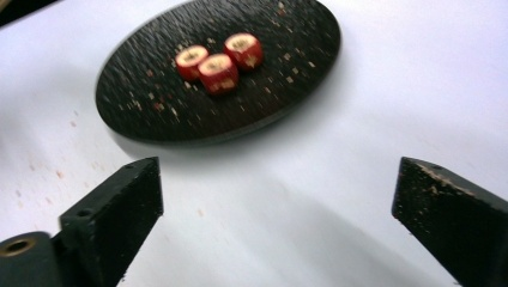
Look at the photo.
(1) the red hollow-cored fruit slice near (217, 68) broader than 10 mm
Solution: yes
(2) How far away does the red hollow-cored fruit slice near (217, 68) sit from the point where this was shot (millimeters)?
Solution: 192 mm
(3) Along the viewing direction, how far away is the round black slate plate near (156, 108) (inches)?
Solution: 8.0 in
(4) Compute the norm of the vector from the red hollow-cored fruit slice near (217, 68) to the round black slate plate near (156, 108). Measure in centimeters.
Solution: 5.8 cm
